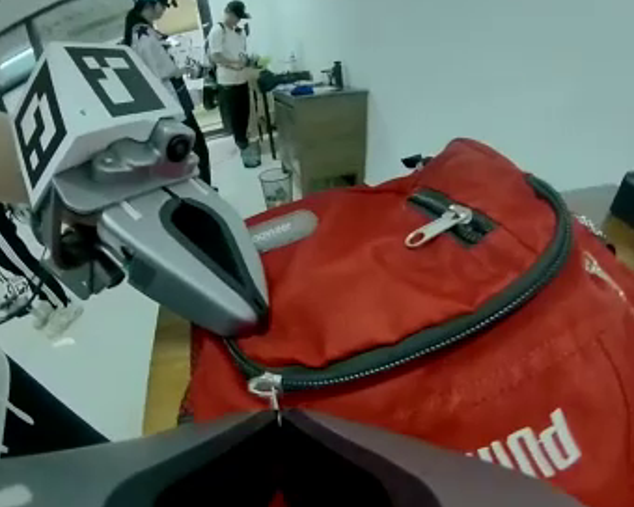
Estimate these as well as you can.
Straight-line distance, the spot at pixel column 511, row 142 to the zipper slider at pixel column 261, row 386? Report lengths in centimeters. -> About 102.0 centimeters
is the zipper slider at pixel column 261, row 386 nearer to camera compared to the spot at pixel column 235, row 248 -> Yep
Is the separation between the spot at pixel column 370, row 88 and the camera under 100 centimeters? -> Nope
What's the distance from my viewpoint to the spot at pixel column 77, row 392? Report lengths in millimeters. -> About 964 millimeters
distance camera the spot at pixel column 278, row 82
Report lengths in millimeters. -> About 2194 millimeters
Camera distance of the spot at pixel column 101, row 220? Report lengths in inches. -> About 4.6 inches
